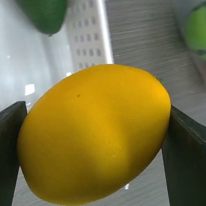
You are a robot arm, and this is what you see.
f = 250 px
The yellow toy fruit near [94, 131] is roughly 56 mm across.
